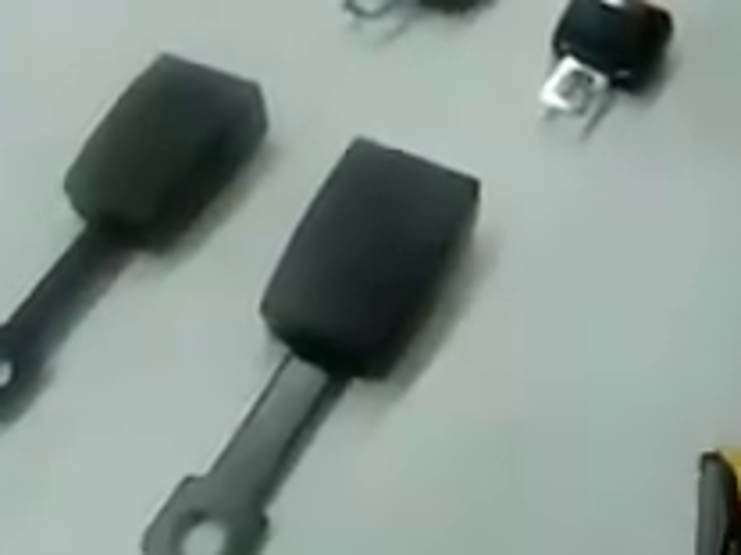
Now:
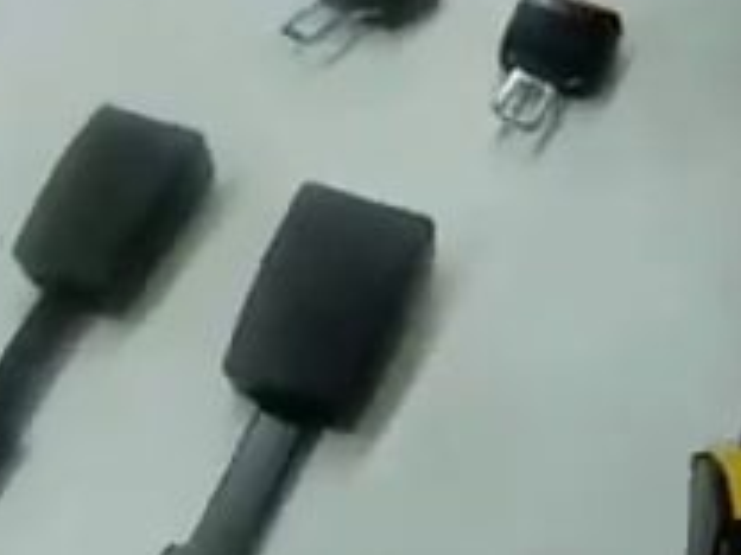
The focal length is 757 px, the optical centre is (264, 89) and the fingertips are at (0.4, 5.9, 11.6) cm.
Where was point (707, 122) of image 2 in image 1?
out of view
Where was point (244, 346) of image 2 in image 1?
[281, 290]
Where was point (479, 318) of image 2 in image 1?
[515, 286]
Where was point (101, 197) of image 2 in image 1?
[154, 138]
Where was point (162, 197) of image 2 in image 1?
[214, 142]
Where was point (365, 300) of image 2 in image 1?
[406, 255]
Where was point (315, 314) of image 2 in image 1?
[355, 265]
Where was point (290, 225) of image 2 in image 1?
[338, 177]
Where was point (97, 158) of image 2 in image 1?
[154, 101]
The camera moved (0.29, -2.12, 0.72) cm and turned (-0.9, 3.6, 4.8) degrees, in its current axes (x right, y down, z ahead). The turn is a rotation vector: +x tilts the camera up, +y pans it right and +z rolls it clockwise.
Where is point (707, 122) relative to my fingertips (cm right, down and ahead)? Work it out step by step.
Same point in image 1: out of view, so can't triangulate
Depth ≈ 29.6 cm
Right of the camera ≈ 19.7 cm
Down from the camera ≈ 1.5 cm
Offset = (right, down, depth) - fingertips = (19.7, 1.5, 29.6) - (0.4, 5.9, 11.6) = (19.3, -4.4, 18.0) cm
If I closed now, would that point be between the fingertips? no
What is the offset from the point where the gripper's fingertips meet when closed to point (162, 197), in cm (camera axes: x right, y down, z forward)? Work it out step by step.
Same point in image 1: (214, 142)
Lens distortion: small
Corrected for the turn = (214, 142) rotated by (0.9, -3.6, -4.8) degrees = (170, 136)
Disparity in y = 136 - 197 = -61 px
Pixels from centre = 136 - 89 = 47 px
Depth = (focal length * move down - pixels from centre * move ahead) / disparity = (757 * (-2.12) - 47 * 0.72) / (-61) = (-1604.84 - 33.84) / (-61) = -1638.68 / (-61) = 26.9 cm
Right of the camera = (x - centre x) * depth / focal length = (162 - 264) * 26.9 / 757 = -3.6 cm
Down from the camera = (y - centre y) * depth / focal length = (197 - 89) * 26.9 / 757 = 3.8 cm
Offset = (right, down, depth) - fingertips = (-3.6, 3.8, 26.9) - (0.4, 5.9, 11.6) = (-4.0, -2.1, 15.3) cm
If I closed now, would that point be between the fingertips? no
